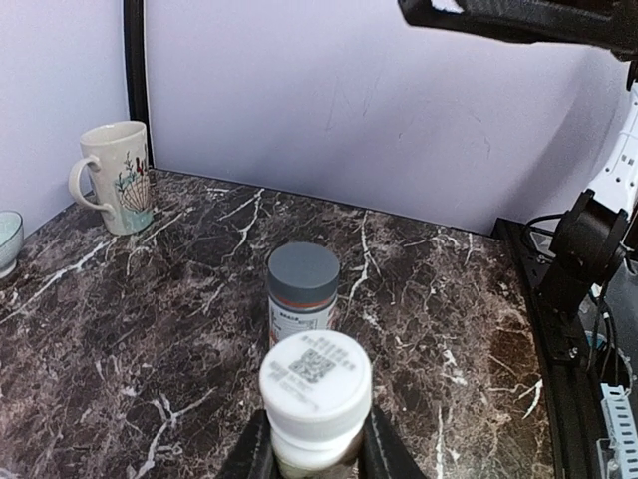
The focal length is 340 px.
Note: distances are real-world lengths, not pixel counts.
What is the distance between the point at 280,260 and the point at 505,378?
0.251 metres

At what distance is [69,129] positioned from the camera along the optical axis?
470 mm

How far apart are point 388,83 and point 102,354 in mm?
523

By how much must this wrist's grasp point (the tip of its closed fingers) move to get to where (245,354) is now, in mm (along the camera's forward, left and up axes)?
(206, 62, -50)

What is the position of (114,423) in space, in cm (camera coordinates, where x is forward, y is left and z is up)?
(22.1, 16.1, -14.9)

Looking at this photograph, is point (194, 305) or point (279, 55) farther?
point (279, 55)

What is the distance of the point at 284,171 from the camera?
62.4cm

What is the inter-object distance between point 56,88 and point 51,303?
1.179 ft

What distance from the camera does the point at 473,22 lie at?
12.4cm

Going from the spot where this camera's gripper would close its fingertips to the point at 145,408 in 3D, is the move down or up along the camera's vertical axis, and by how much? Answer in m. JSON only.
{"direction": "down", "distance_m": 0.085}

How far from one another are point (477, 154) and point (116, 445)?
0.601m

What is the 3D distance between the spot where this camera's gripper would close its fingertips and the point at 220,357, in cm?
22.3

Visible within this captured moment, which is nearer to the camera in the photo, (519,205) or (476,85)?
(476,85)

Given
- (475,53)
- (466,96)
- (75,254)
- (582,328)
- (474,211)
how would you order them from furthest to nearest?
(474,211) → (466,96) → (475,53) → (75,254) → (582,328)

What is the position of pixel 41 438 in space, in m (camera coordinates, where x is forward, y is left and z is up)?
(0.191, 0.226, -0.165)

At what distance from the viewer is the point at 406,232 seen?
1.600 feet

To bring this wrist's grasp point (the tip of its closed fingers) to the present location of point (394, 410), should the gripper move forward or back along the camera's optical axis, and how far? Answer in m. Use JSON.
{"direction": "forward", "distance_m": 0.167}

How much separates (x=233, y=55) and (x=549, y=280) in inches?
23.33

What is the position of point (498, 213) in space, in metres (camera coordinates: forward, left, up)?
(0.545, -0.335, 0.050)

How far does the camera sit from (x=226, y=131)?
61.0cm

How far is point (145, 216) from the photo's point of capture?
43.7 centimetres

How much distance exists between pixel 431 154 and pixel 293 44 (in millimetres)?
288

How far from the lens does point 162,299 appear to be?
0.342 metres

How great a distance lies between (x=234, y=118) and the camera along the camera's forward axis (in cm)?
59.2

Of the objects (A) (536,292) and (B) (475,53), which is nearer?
(A) (536,292)

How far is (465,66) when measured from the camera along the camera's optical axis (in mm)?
436

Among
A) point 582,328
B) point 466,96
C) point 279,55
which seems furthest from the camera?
point 279,55
